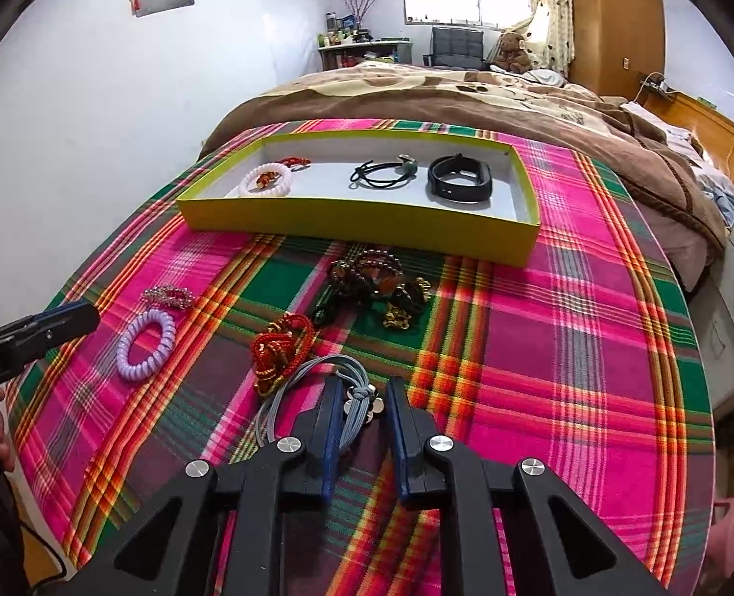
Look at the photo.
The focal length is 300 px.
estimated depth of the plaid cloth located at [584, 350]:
0.131 m.
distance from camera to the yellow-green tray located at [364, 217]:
0.181 m.
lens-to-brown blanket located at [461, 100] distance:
0.721 m.
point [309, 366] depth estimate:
0.134 m.
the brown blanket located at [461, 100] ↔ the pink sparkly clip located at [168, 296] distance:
0.901 m.
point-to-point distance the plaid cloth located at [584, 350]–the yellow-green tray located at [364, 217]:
0.151 m.
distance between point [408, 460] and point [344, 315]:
0.097 m.
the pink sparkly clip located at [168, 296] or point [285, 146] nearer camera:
The pink sparkly clip located at [168, 296].
